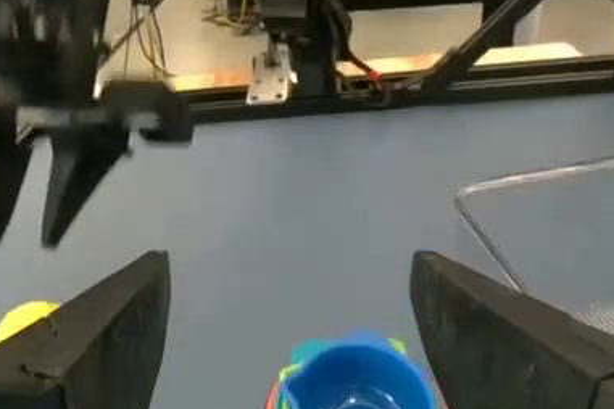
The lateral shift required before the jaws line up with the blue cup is 2 inches right.
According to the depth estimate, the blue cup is 10 inches from the camera.
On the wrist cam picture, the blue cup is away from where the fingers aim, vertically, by 5 inches down.
